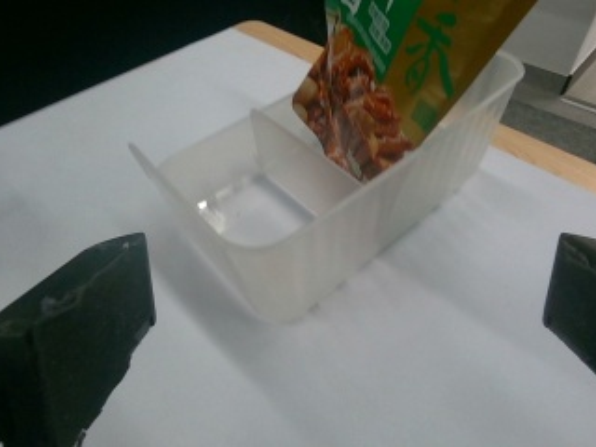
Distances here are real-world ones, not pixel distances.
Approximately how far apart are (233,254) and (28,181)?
0.278 m

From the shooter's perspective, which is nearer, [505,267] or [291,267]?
[291,267]

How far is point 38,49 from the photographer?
2.901ft

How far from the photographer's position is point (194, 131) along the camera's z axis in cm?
39.3

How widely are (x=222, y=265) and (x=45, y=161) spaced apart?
0.247 metres

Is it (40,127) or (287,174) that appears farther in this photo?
(40,127)

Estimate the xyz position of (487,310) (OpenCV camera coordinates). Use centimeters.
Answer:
(11.7, 5.4, 24.6)

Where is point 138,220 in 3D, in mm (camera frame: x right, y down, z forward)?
(-124, -2, 321)

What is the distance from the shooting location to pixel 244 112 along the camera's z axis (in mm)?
408

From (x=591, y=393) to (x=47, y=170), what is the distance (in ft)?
1.439

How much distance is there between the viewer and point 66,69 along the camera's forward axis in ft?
3.100

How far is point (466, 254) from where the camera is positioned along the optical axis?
0.897 feet

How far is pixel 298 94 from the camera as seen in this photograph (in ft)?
1.084

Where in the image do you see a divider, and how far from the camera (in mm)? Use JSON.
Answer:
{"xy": [300, 153], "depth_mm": 280}

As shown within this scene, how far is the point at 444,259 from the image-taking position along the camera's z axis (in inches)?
10.74

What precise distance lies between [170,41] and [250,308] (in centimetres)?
108.4

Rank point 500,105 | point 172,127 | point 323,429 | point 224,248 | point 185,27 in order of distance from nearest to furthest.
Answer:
point 224,248, point 323,429, point 500,105, point 172,127, point 185,27

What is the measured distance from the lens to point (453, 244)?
280 millimetres
